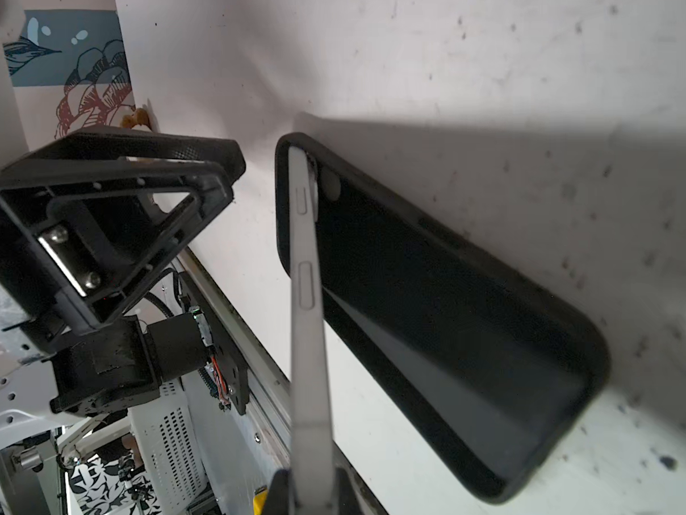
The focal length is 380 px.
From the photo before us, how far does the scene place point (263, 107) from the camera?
0.666ft

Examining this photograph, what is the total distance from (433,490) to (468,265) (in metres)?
0.105

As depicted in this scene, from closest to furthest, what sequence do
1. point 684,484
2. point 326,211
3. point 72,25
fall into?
point 684,484
point 326,211
point 72,25

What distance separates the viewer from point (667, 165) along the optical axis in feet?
0.254

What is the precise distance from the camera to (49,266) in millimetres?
137

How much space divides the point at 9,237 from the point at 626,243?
0.628ft

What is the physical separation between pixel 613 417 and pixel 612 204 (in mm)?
49

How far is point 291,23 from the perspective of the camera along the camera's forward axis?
16.2cm

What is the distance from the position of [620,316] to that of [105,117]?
664mm

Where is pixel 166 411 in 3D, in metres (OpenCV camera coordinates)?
(-0.356, 0.289, 0.733)

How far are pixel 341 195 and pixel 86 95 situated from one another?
57.3 centimetres

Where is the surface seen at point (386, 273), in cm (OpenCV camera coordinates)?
(1.5, 0.5, 14.0)

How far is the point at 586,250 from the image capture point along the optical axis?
0.304 ft

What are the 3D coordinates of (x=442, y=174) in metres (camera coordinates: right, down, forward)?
(0.029, -0.023, 0.118)

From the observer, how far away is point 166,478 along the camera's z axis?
76.7 centimetres

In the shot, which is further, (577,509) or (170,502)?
(170,502)

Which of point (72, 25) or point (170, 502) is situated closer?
point (72, 25)

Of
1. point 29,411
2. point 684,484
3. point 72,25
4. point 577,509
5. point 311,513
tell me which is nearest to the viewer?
point 311,513

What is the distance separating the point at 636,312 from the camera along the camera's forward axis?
8.8cm

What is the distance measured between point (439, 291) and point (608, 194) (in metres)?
0.050

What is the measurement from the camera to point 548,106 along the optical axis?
3.57 inches

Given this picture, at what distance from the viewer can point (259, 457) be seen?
379mm

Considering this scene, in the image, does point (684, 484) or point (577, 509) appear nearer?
point (684, 484)
